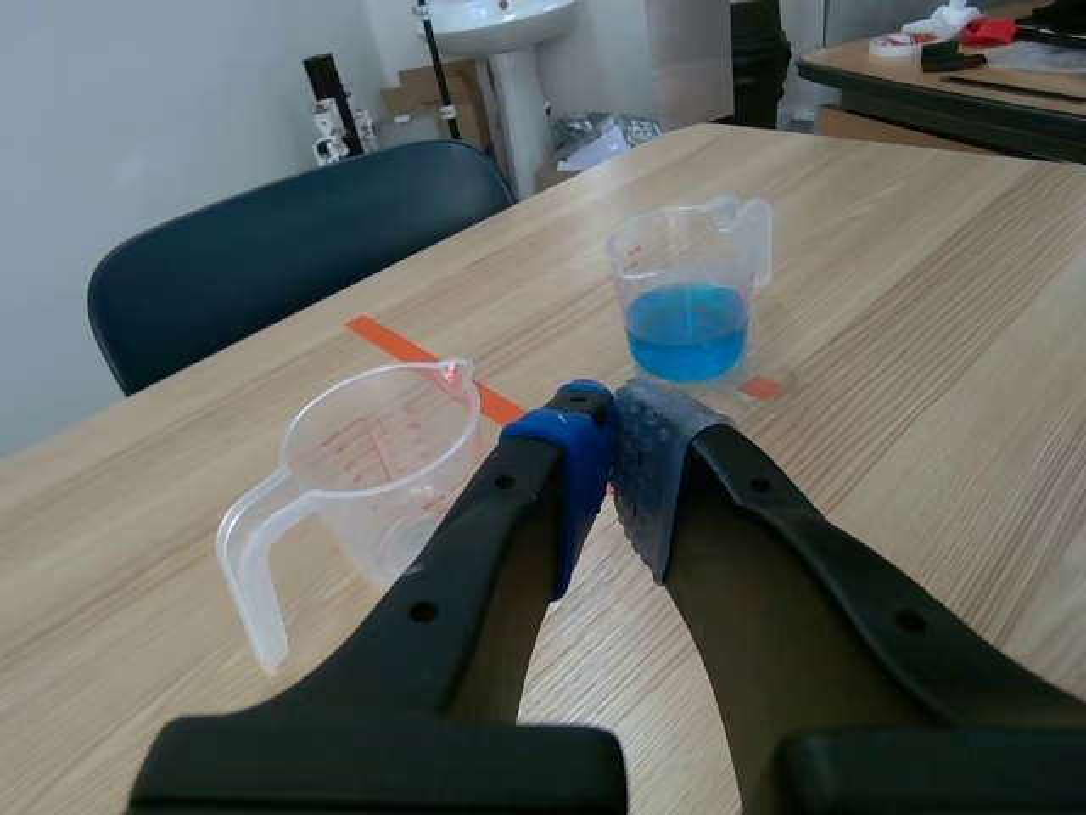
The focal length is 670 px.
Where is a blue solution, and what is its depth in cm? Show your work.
Position in the image: (684, 326)
Edge pixels: (626, 332), (745, 332)
Span in the image = 745 − 626 = 119 px
Physical span ≈ 7.2 cm
Distance = focal length × physical span / span in the image = 670 × 7.2 / 119 = 40.5 cm
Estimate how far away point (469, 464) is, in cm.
29.6
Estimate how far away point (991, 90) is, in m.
0.695
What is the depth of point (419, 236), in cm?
73.1
